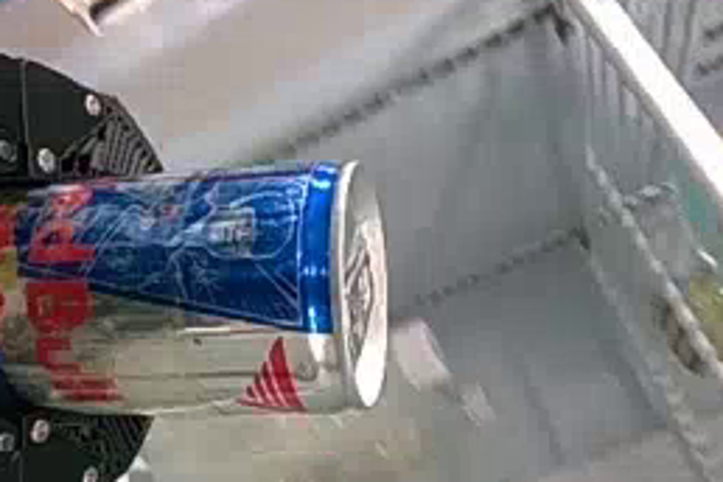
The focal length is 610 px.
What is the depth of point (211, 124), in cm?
31.9
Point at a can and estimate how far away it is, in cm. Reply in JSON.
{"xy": [158, 292], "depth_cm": 11.3}
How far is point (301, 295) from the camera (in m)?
0.107
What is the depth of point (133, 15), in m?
0.300
